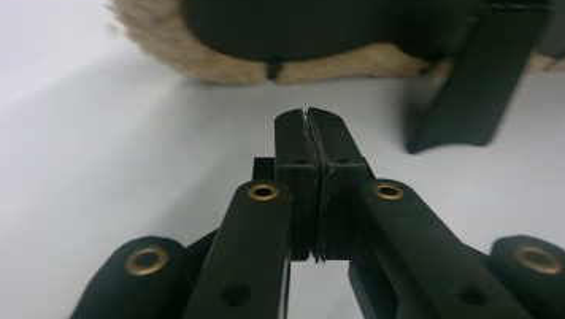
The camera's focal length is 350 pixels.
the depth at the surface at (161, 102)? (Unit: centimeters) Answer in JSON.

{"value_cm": 16.6}

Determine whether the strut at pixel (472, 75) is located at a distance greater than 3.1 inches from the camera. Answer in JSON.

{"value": true}

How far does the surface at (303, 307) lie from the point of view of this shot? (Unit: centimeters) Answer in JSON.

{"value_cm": 13.4}

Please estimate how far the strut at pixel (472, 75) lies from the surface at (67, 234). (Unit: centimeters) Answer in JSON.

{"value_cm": 18.6}

